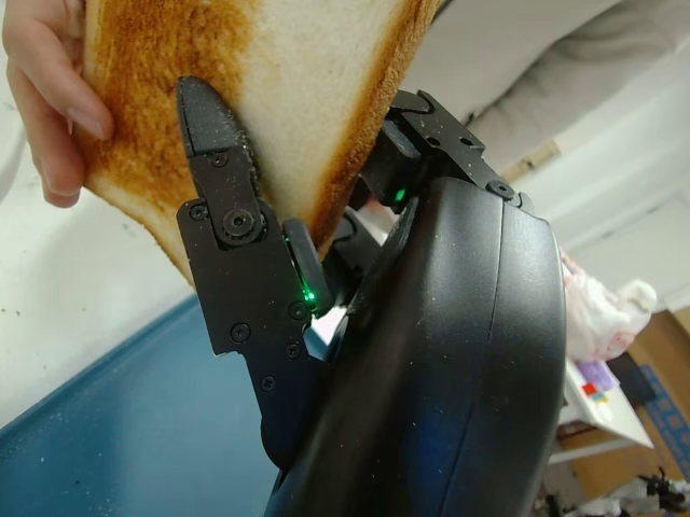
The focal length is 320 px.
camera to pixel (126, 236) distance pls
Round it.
26 cm
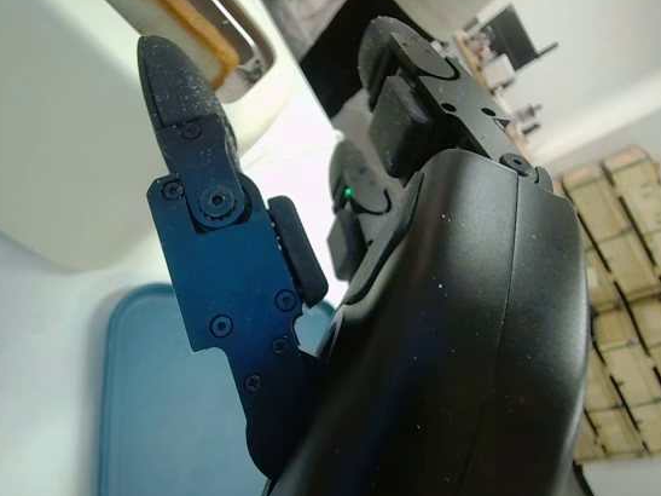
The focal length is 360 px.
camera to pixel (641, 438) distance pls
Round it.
264 cm
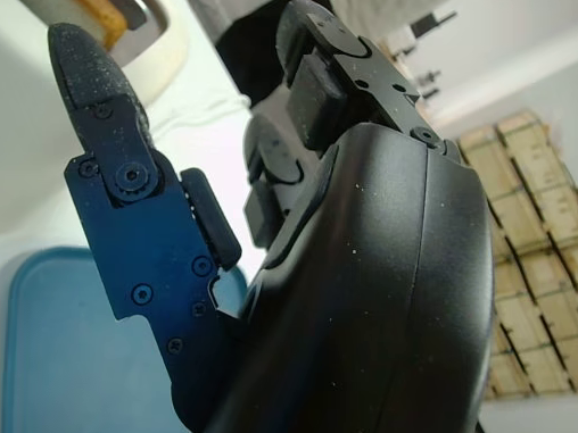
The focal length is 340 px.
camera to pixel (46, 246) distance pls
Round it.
24 cm
